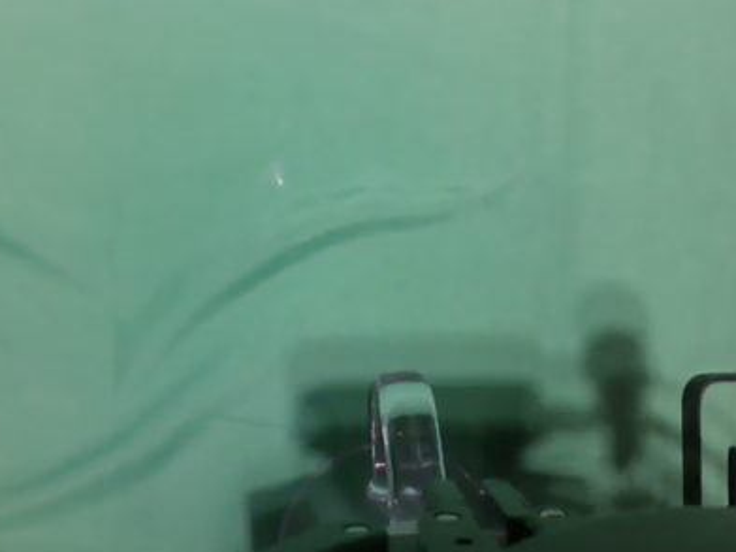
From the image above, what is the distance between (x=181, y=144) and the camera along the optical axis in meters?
0.336

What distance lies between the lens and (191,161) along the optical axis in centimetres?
33.7

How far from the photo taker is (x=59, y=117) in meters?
0.332

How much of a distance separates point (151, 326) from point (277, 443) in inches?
2.73

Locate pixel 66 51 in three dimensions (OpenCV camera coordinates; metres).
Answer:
(-0.118, -0.087, 0.331)

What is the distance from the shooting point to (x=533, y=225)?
350 millimetres

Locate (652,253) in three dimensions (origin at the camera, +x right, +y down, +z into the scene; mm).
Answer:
(116, -9, 355)

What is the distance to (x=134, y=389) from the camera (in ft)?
1.101

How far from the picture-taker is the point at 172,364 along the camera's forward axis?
13.27 inches

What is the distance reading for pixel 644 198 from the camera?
0.354m

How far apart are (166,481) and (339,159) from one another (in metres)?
0.147

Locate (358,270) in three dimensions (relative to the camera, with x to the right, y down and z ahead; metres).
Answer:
(-0.004, -0.002, 0.344)

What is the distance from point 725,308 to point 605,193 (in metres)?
0.069

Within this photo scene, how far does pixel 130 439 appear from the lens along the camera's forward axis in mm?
336

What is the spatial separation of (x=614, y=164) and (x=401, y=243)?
9.2 cm

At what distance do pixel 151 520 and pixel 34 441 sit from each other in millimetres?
56

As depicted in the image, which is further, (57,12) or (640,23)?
(640,23)

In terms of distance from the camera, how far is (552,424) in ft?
1.156

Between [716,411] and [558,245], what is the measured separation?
0.314 ft
